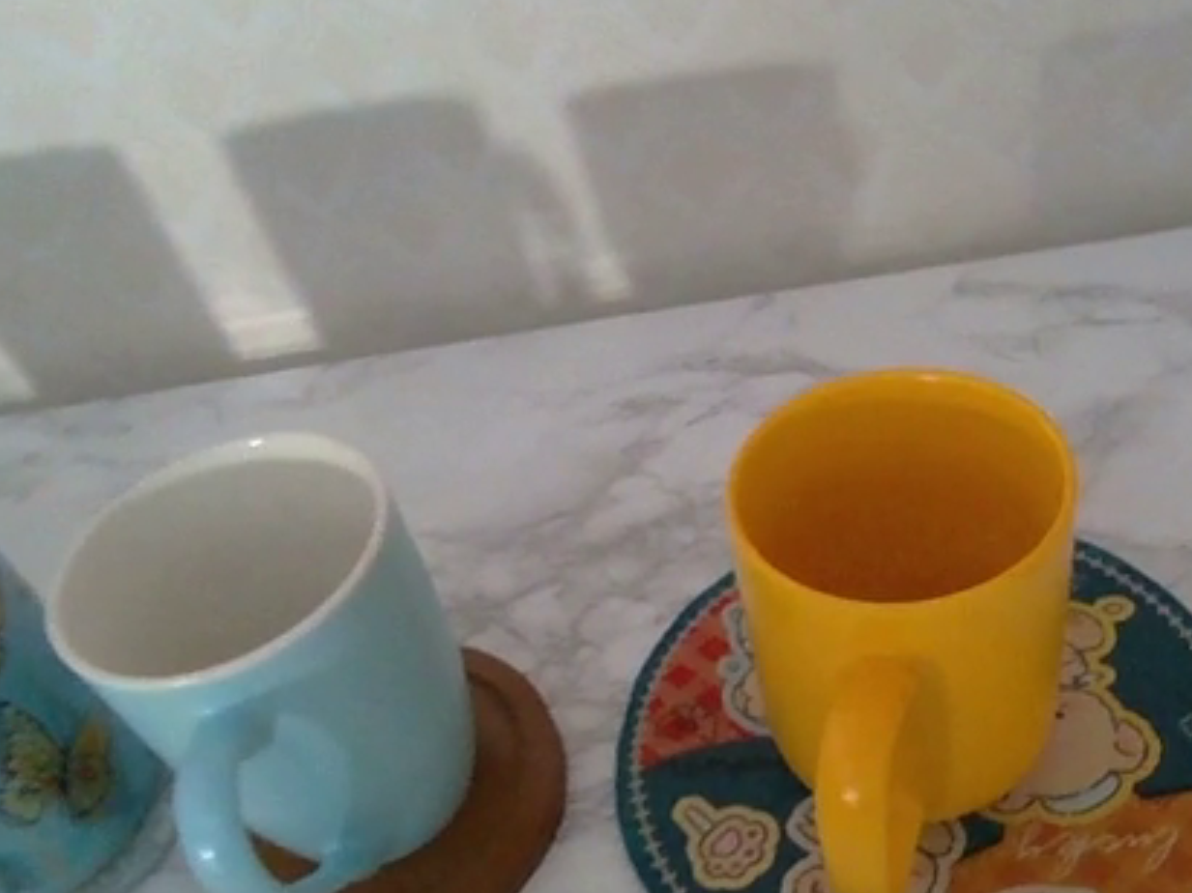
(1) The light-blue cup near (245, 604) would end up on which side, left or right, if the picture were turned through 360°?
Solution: left
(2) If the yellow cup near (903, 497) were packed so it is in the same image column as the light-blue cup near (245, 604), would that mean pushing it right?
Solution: no
